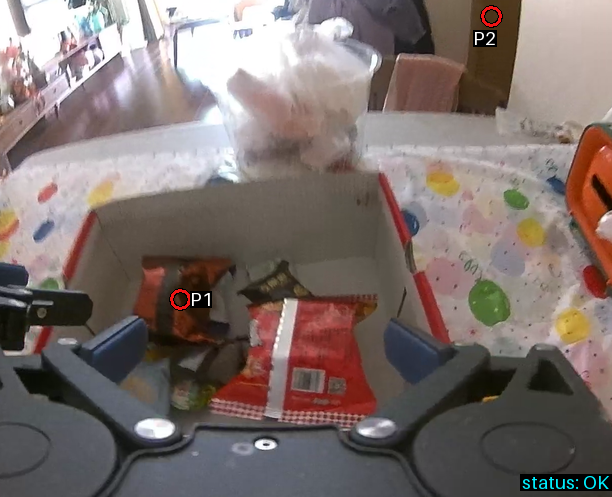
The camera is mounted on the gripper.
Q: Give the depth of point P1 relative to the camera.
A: 11.1 inches
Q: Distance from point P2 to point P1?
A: 87.8 inches
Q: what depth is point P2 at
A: 64.3 inches
